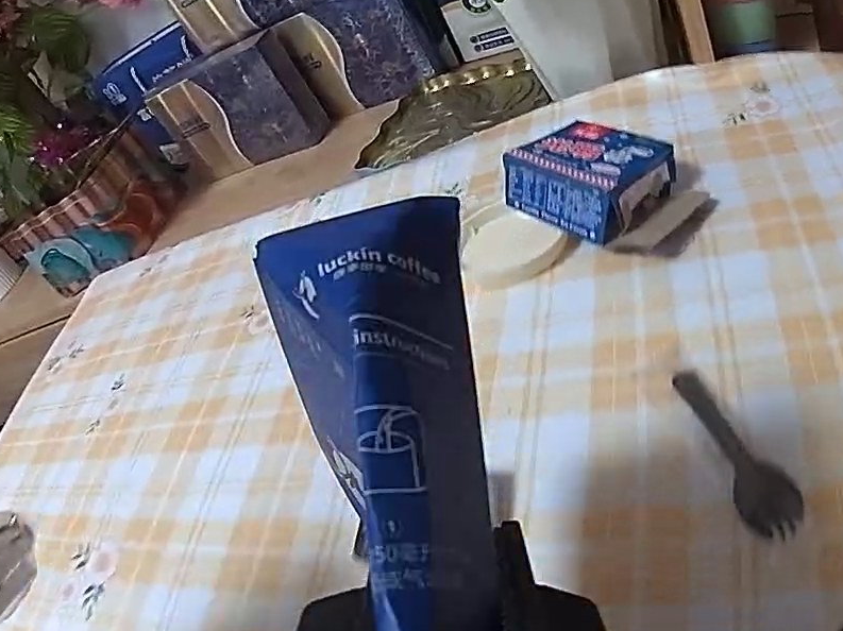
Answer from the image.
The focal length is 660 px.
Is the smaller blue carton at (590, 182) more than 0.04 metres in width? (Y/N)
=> Y
